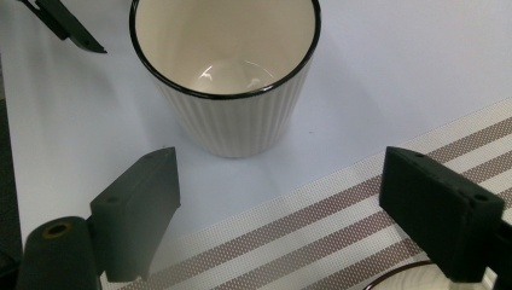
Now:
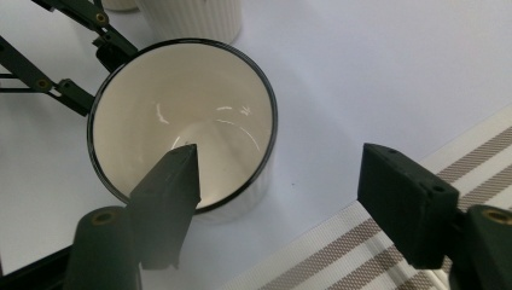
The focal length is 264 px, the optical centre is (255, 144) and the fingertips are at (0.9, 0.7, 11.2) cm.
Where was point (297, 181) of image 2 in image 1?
[316, 131]
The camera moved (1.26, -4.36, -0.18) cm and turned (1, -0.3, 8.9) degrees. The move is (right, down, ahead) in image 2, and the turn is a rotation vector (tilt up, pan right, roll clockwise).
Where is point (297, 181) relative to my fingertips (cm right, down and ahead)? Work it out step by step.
Match in image 1: (316, 131)
Lens distortion: small
Corrected for the turn = (316, 131) rotated by (-1, 0.3, -8.9) degrees = (315, 126)
Parallax in y = 126 - 181 = -55 px
Pixels from centre = 126 - 144 = -18 px
Depth = (focal length * move down - pixels from centre * move ahead) / parallax = (264 * (-4.36) - (-18) * (-0.18)) / (-55) = (-1151.04 - 3.24) / (-55) = -1154.28 / (-55) = 21.0 cm
Right of the camera = (x - centre x) * depth / focal length = (297 - 255) * 21.0 / 264 = 3.3 cm
Down from the camera = (y - centre y) * depth / focal length = (181 - 144) * 21.0 / 264 = 2.9 cm
From the fingertips = (right, down, depth) - fingertips = (3.3, 2.9, 21.0) - (0.9, 0.7, 11.2) = (2.4, 2.2, 9.8) cm
Between the fingers? no
